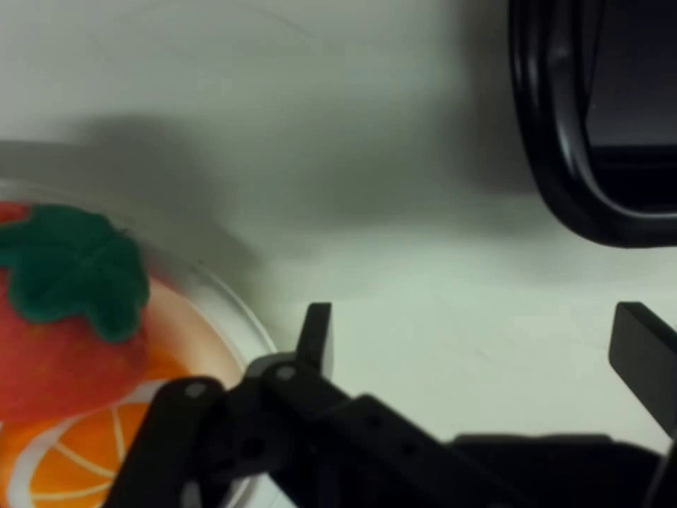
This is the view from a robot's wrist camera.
[request] how about pixel [374, 40], is it farther than 380 mm from the camera
[reply] No
[request] From where this photo was taken, how far away is the toy strawberry near [29, 353] in millimeters?
[reply] 117
[request] Do you think pixel [522, 358] or pixel [510, 103] is closer to the camera?
[reply] pixel [510, 103]
[request] From the camera, how far is the white plate near [216, 300] in millimeters?
[reply] 169
[request] Give me the range from the camera to pixel [28, 138]. Give it in millimeters.
[reply] 161
